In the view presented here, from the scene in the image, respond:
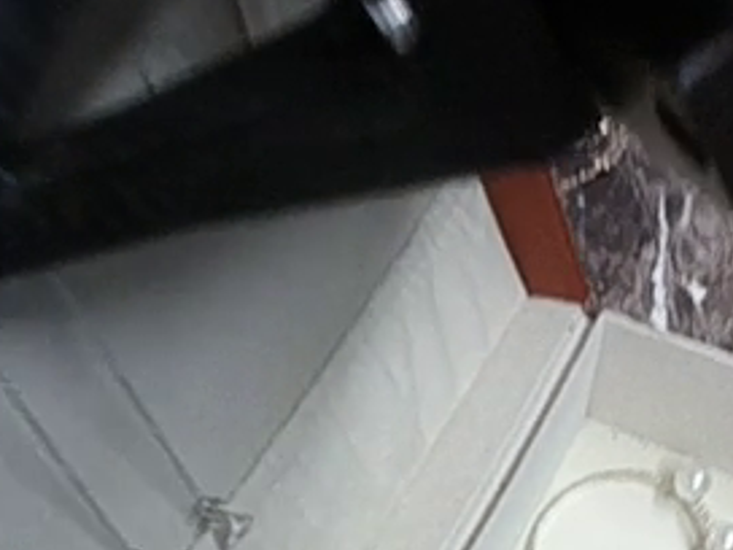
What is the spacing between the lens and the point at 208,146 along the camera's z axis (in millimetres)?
97

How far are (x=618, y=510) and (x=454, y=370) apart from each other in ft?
0.278

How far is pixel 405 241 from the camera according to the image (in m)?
0.216

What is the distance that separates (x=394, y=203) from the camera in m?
0.209

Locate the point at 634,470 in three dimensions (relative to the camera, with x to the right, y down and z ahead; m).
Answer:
(0.087, 0.063, 0.287)

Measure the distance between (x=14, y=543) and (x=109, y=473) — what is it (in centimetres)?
2.2

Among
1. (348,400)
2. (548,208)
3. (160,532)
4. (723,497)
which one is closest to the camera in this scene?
(160,532)

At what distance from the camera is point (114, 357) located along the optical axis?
0.153 m

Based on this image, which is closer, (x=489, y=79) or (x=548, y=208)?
(x=489, y=79)

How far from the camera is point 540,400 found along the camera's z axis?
9.76 inches

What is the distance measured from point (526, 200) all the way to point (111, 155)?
0.526 ft

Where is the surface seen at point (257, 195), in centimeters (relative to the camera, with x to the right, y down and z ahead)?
(-1.2, -0.9, 10.0)

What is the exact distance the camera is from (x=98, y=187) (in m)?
0.099

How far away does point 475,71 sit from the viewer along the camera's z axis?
0.292ft

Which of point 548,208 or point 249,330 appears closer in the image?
point 249,330

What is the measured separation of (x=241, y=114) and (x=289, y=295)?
0.304 feet

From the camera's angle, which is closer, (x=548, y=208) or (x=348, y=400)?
(x=348, y=400)

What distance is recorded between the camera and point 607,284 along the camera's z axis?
33.4cm

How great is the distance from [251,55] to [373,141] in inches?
0.73

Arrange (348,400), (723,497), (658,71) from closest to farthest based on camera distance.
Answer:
(658,71)
(348,400)
(723,497)

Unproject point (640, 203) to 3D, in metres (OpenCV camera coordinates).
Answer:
(0.108, -0.026, 0.356)

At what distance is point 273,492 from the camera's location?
195mm
